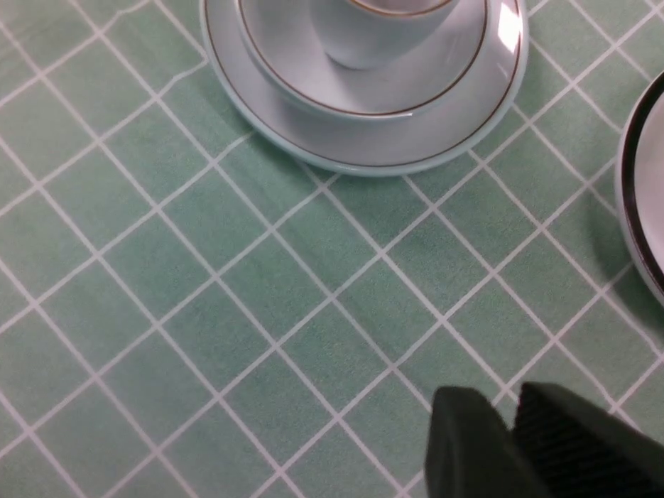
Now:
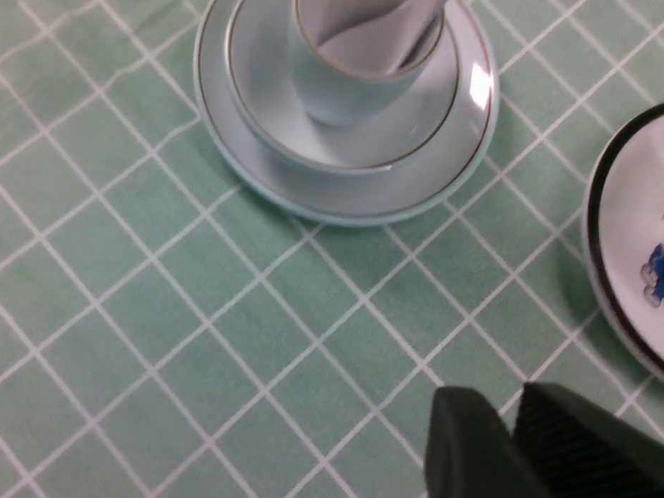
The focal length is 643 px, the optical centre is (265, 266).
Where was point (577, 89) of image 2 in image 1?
[610, 34]
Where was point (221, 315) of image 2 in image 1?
[230, 267]
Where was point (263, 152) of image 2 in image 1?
[274, 96]
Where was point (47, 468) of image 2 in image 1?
[49, 422]
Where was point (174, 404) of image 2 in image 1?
[180, 361]
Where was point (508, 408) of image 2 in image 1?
[533, 368]
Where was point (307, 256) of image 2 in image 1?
[322, 208]
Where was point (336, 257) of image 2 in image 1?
[351, 208]
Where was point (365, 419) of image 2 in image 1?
[381, 375]
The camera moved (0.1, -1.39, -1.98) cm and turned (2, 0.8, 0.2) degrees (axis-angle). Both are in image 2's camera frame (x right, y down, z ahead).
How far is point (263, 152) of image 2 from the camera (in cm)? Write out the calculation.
Match in image 1: (274, 96)
Lens distortion: small
With the camera's turn undone = (274, 96) rotated by (-2, -0.8, -0.2) degrees = (264, 120)
Disparity in y = 120 − 152 = -32 px
Pixels from centre = 120 − 266 = -146 px
Depth = (focal length × move down − pixels from centre × move ahead) / disparity = (643 × (-1.39) − (-146) × (-1.98)) / (-32) = (-893.77 − 289.08) / (-32) = -1182.85 / (-32) = 37.0 cm
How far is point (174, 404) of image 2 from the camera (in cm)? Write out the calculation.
Match in image 1: (180, 361)
Lens distortion: small
With the camera's turn undone = (180, 361) rotated by (-2, -0.8, -0.2) degrees = (171, 385)
Disparity in y = 385 − 404 = -19 px
Pixels from centre = 385 − 266 = 119 px
Depth = (focal length × move down − pixels from centre × move ahead) / disparity = (643 × (-1.39) − 119 × (-1.98)) / (-19) = (-893.77 − (-235.62)) / (-19) = -658.15 / (-19) = 34.6 cm
